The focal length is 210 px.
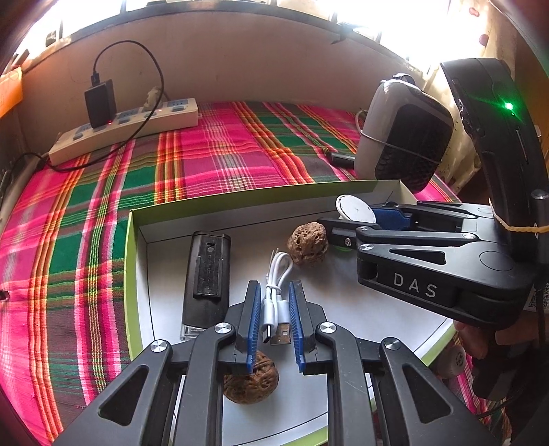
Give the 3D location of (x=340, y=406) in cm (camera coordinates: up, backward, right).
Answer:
(-4.6, -4.0, 1.8)

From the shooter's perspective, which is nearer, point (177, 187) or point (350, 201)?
point (350, 201)

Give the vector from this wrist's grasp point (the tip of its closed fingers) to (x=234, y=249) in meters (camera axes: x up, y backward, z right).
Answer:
(0.024, -0.014, -0.027)

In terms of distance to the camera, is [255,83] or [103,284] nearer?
[103,284]

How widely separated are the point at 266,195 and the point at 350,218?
6.0cm

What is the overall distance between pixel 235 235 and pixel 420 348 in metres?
0.168

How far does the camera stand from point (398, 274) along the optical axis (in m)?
0.071

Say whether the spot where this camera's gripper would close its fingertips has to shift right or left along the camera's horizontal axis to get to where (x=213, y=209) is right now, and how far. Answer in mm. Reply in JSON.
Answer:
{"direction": "left", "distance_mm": 40}

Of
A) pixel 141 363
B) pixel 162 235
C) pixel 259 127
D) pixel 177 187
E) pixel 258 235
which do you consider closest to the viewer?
pixel 141 363

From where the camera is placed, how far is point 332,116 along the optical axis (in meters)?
0.391

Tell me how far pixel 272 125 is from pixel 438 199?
29.4 cm

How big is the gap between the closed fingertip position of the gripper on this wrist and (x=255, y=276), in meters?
0.015

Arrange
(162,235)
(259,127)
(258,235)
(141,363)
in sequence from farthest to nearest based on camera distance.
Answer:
(259,127) > (258,235) > (162,235) > (141,363)

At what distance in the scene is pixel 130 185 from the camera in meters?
0.168

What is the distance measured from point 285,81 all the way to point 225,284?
0.420 metres

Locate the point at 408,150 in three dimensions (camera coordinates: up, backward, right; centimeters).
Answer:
(8.9, -18.0, 14.3)

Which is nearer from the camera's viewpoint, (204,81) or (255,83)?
(204,81)

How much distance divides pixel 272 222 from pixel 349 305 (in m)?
0.084

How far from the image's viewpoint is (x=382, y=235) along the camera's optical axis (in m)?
0.096

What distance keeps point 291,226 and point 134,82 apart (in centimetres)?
37.2

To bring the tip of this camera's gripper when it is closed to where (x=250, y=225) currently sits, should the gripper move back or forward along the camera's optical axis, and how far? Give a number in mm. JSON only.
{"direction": "forward", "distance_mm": 28}

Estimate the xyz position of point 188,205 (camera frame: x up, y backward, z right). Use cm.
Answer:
(1.7, -12.4, -5.4)

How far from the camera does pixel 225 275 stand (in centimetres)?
11.1

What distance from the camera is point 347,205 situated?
0.479 ft

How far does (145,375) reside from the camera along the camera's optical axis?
0.050 metres

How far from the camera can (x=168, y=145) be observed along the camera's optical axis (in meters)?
0.220

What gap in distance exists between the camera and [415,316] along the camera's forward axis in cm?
13.4
